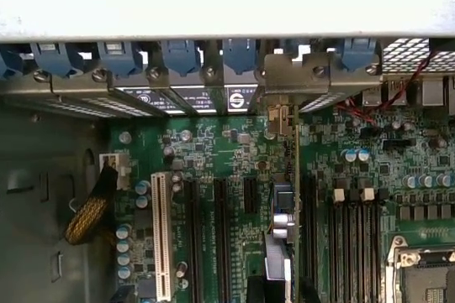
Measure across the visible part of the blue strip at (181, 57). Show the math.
Actual size ≈ 1.2 cm
Endpoints: (163, 60), (199, 56)
Size in the image = √((199 - 163)² + (60 - 56)²) = 36 px
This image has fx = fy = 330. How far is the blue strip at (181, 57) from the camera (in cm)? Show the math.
Depth = focal length · actual size / size in the image = 330 · 1.2 / 36 = 11.0 cm
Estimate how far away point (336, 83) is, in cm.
12.4
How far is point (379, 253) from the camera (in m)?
0.238
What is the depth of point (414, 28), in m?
0.083
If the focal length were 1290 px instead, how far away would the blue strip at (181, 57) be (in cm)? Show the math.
Depth = focal length · actual size / size in the image = 1290 · 1.2 / 36 = 43.0 cm
